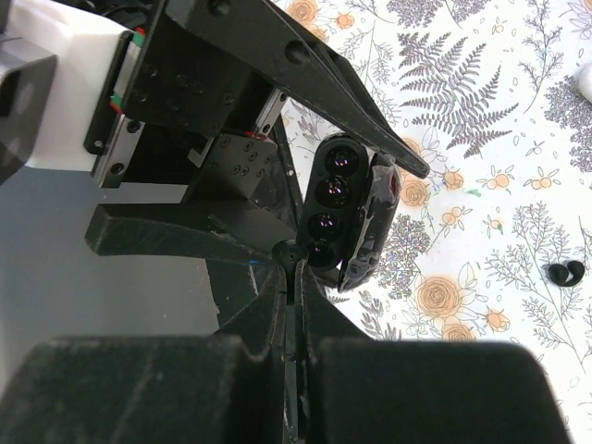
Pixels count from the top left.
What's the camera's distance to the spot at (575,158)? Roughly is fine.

33 cm

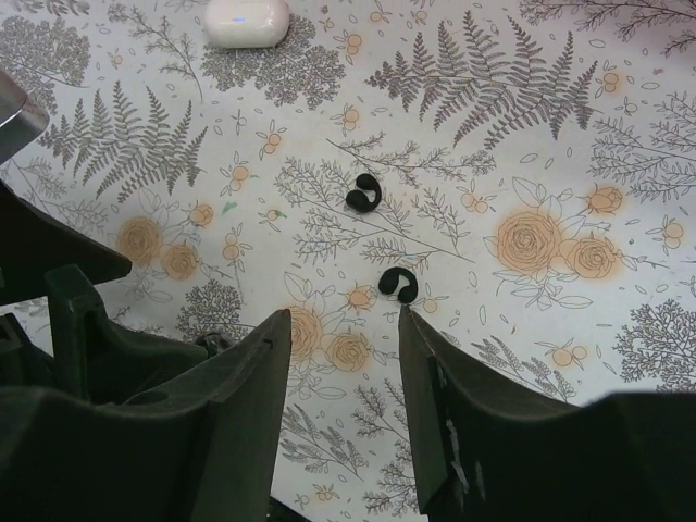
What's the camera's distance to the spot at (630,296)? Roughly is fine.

27 cm

